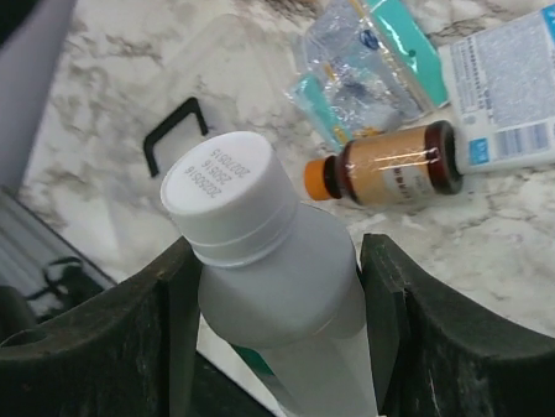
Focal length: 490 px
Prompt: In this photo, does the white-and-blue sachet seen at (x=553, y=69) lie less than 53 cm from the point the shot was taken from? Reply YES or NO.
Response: YES.

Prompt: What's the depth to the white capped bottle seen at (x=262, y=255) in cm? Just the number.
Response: 11.6

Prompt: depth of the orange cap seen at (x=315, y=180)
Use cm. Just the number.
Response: 32.1

